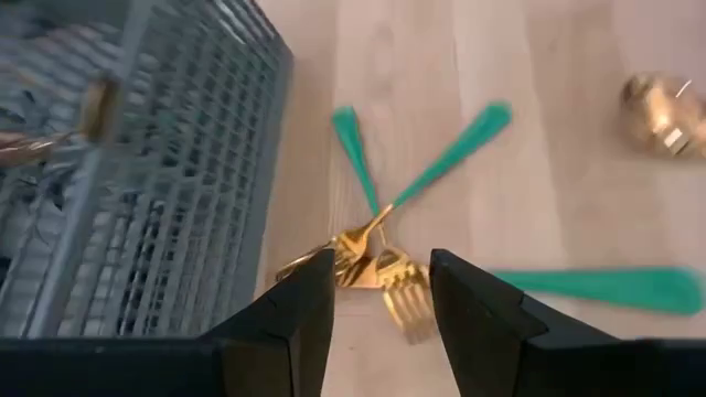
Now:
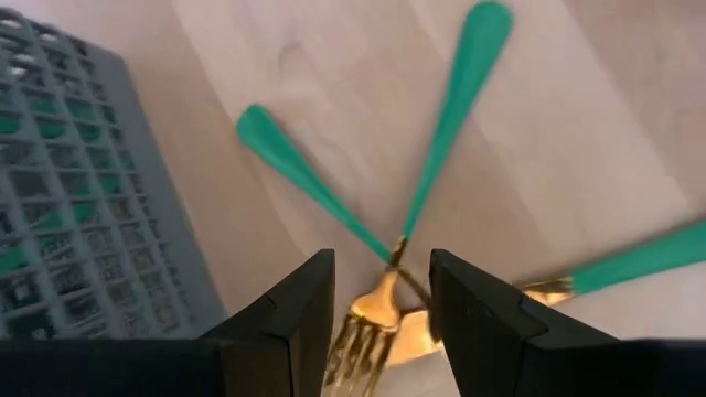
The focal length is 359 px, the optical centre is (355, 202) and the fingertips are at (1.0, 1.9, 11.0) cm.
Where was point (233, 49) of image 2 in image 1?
[355, 74]
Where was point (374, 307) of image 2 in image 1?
[354, 241]
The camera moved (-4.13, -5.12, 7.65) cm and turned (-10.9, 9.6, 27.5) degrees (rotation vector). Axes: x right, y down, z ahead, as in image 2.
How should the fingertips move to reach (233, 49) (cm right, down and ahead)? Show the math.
Match in image 1: (355, 74)
Lens distortion: small
With the camera's turn undone = (355, 74) rotated by (10.9, -9.6, -27.5) degrees = (209, 20)
Parallax in y = 20 - 49 = -29 px
Pixels from centre = 20 - 202 = -182 px
Depth = (focal length * move down - pixels from centre * move ahead) / parallax = (359 * (-5.12) - (-182) * 7.65) / (-29) = (-1838.08 - (-1392.3)) / (-29) = -445.78 / (-29) = 15.4 cm
Right of the camera = (x - centre x) * depth / focal length = (233 - 355) * 15.4 / 359 = -5.2 cm
Down from the camera = (y - centre y) * depth / focal length = (49 - 202) * 15.4 / 359 = -6.6 cm
Offset = (right, down, depth) - fingertips = (-5.2, -6.6, 15.4) - (1.0, 1.9, 11.0) = (-6.2, -8.5, 4.4) cm
Would the fingertips close on that exact spot? no
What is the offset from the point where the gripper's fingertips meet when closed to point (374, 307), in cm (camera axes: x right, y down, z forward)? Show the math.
Match in image 1: (354, 241)
Lens distortion: small
With the camera's turn undone = (354, 241) rotated by (10.9, -9.6, -27.5) degrees = (298, 185)
Parallax in y = 185 - 307 = -122 px
Pixels from centre = 185 - 202 = -17 px
Depth = (focal length * move down - pixels from centre * move ahead) / parallax = (359 * (-5.12) - (-17) * 7.65) / (-122) = (-1838.08 - (-130.05)) / (-122) = -1708.03 / (-122) = 14.0 cm
Right of the camera = (x - centre x) * depth / focal length = (374 - 355) * 14.0 / 359 = 0.7 cm
Down from the camera = (y - centre y) * depth / focal length = (307 - 202) * 14.0 / 359 = 4.1 cm
Offset = (right, down, depth) - fingertips = (0.7, 4.1, 14.0) - (1.0, 1.9, 11.0) = (-0.3, 2.2, 3.0) cm
Would the fingertips close on that exact spot? no
